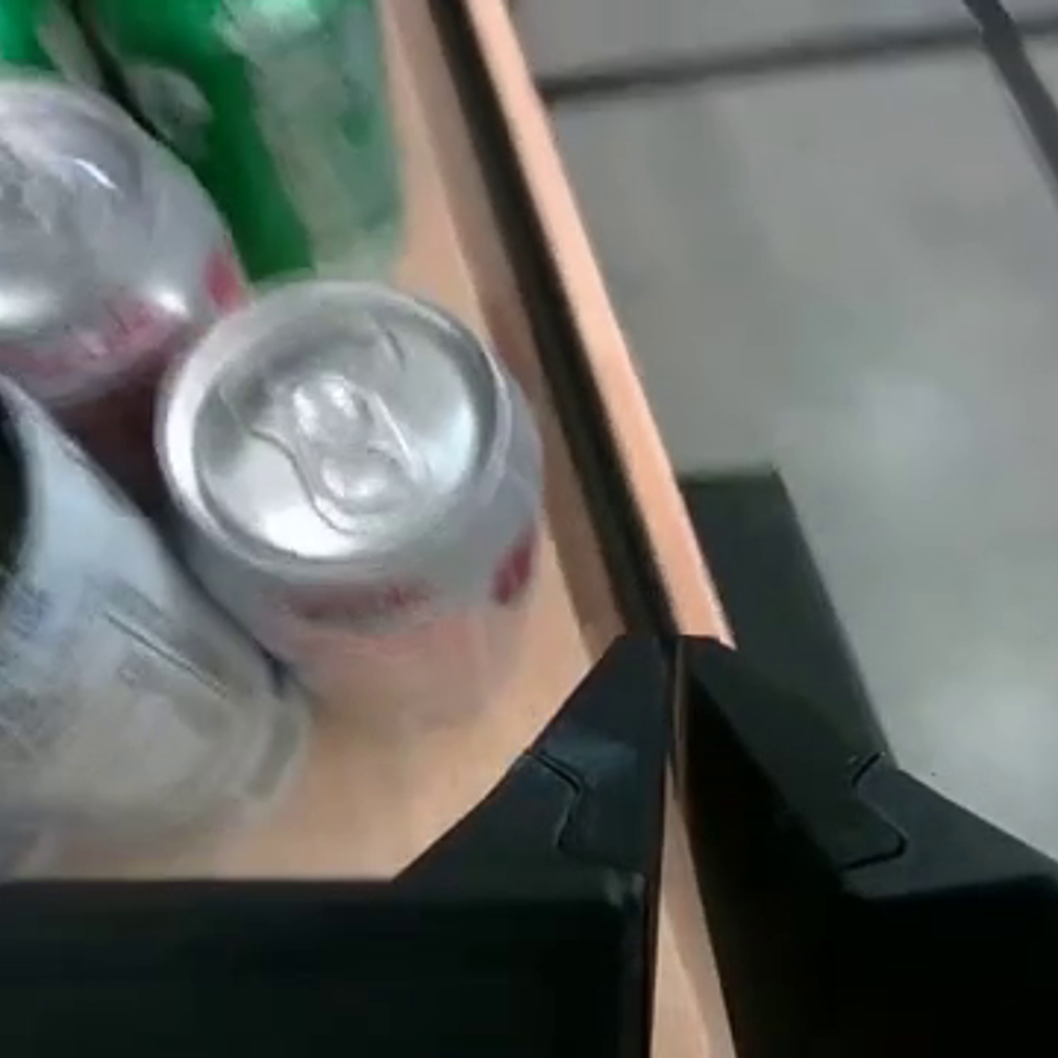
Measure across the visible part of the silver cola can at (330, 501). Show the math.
Real size ≈ 5.8 cm
Edge pixels: (174, 501), (539, 501)
Size in pixels = 539 − 174 = 365 px
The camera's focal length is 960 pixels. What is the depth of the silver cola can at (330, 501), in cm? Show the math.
Depth = focal length × real size / size in pixels = 960 × 5.8 / 365 = 15.3 cm
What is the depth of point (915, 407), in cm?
147.3
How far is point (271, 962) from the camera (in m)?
0.036
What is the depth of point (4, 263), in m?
0.161
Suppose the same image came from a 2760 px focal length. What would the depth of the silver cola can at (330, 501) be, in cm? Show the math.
Depth = focal length × real size / size in pixels = 2760 × 5.8 / 365 = 43.9 cm
